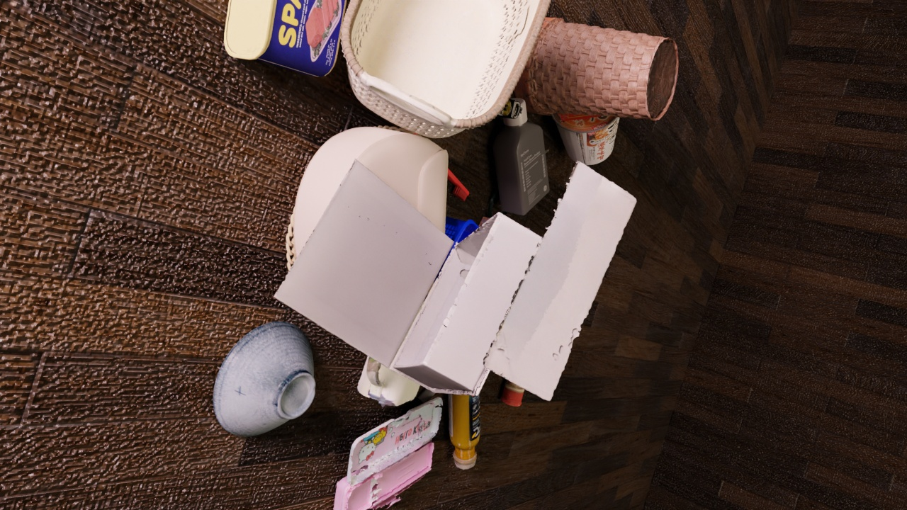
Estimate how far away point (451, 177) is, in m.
0.881
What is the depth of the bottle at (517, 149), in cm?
101.5
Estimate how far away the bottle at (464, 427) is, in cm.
111.0
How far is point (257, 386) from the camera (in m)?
0.697
